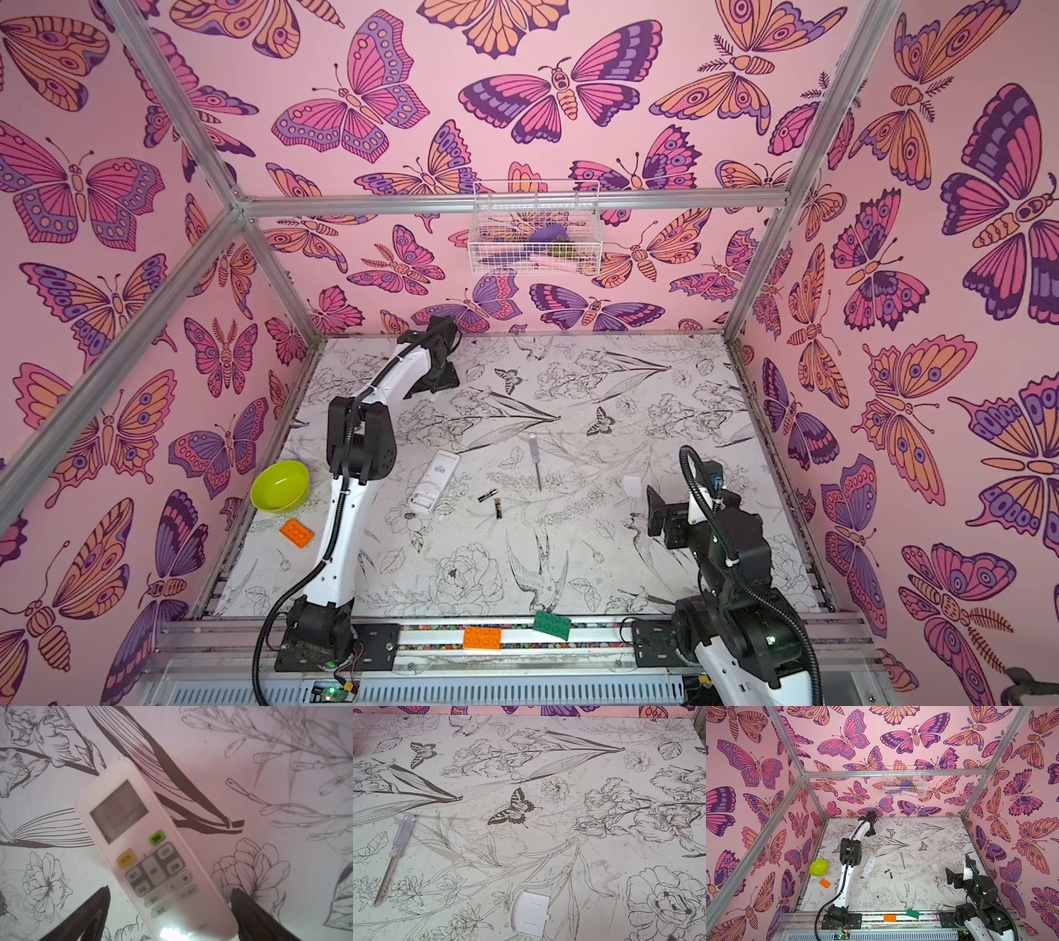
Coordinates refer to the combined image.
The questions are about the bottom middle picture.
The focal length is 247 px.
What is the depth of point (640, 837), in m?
0.373
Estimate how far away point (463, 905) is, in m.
0.316
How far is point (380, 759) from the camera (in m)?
0.521
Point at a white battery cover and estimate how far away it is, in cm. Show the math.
Location: (529, 913)
Endpoints: (510, 910), (548, 918)
Size in the image = √((548 − 510)² + (918 − 910)²) = 39 px
Actual size ≈ 4.8 cm
Distance = focal length × actual size / size in the image = 247 × 4.8 / 39 = 30.4 cm
